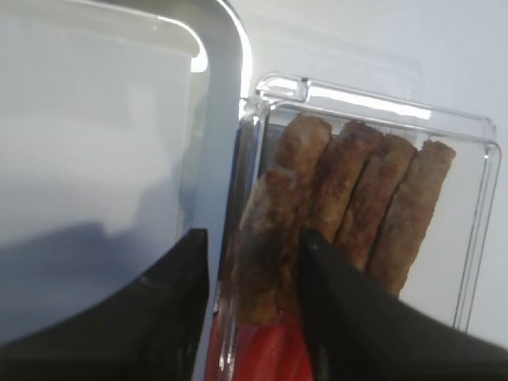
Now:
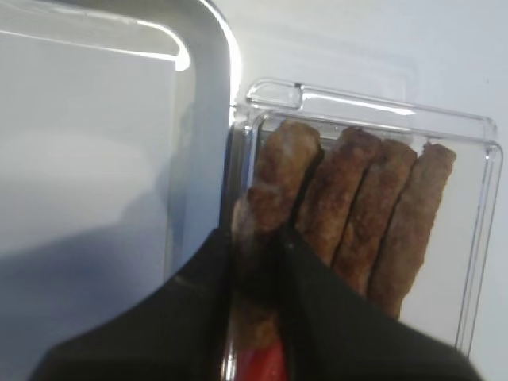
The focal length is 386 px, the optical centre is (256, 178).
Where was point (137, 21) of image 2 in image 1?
[158, 17]
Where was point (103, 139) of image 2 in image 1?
[122, 126]
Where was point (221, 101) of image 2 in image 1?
[231, 93]
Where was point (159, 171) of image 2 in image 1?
[173, 158]
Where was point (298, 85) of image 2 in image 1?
[305, 79]
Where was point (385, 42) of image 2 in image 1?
[390, 41]
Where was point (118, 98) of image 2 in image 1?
[137, 89]
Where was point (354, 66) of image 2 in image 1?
[360, 64]
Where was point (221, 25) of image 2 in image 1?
[235, 23]
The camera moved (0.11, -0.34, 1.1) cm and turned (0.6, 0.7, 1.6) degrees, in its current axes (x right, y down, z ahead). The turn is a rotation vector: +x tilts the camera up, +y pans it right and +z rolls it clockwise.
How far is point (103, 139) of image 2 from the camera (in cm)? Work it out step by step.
Same point in image 1: (122, 126)
Lens distortion: small
Corrected for the turn = (122, 126) rotated by (-0.6, -0.7, -1.6) degrees = (116, 134)
Shift in x = 116 - 103 = 13 px
Pixels from centre = 116 - 256 = -140 px
Depth = (focal length * move right - pixels from centre * move ahead) / shift = (386 * 0.11 - (-140) * 1.1) / 13 = (42.46 - (-154)) / 13 = 196.46 / 13 = 15.1 cm
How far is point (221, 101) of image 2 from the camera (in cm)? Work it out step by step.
Same point in image 1: (231, 93)
Lens distortion: small
Corrected for the turn = (231, 93) rotated by (-0.6, -0.7, -1.6) degrees = (224, 98)
Shift in x = 224 - 221 = 3 px, too small to triangulate
Estimated depth ~ 16.0 cm
